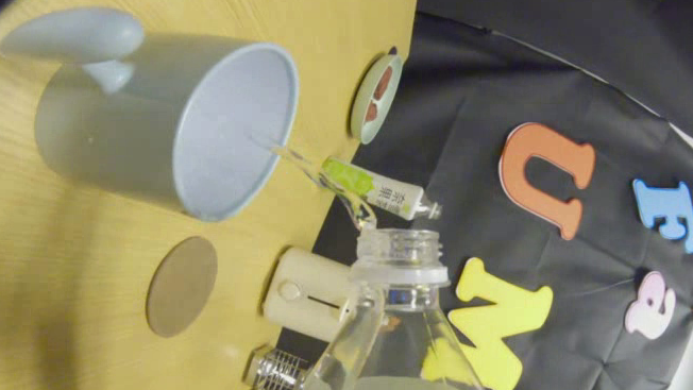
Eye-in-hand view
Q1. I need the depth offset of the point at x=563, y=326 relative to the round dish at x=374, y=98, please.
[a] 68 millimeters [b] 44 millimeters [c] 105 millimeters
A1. c

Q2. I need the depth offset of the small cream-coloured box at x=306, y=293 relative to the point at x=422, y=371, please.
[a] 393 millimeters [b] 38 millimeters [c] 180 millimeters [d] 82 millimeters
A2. a

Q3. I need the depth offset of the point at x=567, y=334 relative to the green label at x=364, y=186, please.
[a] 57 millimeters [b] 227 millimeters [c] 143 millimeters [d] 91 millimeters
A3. c

